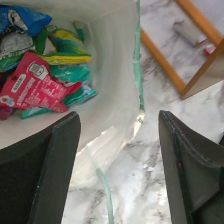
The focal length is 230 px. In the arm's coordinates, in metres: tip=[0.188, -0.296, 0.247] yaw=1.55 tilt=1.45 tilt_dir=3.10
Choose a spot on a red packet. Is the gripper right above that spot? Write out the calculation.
Red packet: at (29, 85)
Where the gripper would land: (95, 183)
Gap right in the image ≈ -0.106 m
Gap up in the image ≈ 0.114 m
Image right, in the arm's axes = (cos(yaw), sin(yaw)) = (cos(1.55), sin(1.55)) = (0.021, 1.000)
Image up, in the arm's axes = (-sin(yaw), cos(yaw)) = (-1.000, 0.021)
Move = gap right * image right + gap up * image up = -0.106 * (0.021, 1.000) + 0.114 * (-1.000, 0.021) = (-0.116, -0.104) m
Goal = tip + move = (0.188, -0.296) + (-0.116, -0.104) = (0.072, -0.400) m
Distance to move = sqrt((-0.116)^2 + (-0.104)^2) = 0.156 m
Lined up (within 0.02 m)? 0.156 >= 0.02, so no
